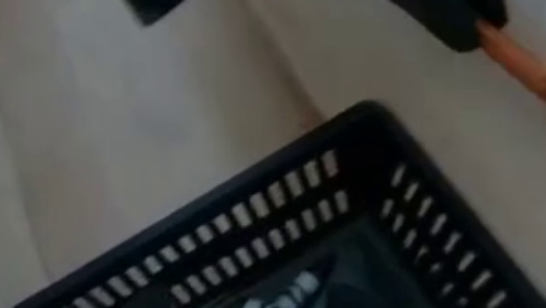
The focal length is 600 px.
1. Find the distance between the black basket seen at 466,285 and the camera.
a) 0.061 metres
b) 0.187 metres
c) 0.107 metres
b)
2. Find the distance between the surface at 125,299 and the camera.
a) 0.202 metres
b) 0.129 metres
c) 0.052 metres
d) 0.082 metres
a)
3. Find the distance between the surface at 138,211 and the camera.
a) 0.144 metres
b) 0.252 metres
b)
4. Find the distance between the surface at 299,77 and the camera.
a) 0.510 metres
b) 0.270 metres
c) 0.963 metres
b)
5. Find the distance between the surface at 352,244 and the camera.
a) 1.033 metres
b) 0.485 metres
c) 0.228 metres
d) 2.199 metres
c)
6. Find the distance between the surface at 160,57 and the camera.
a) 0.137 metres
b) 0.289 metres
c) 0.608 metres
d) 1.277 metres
b)
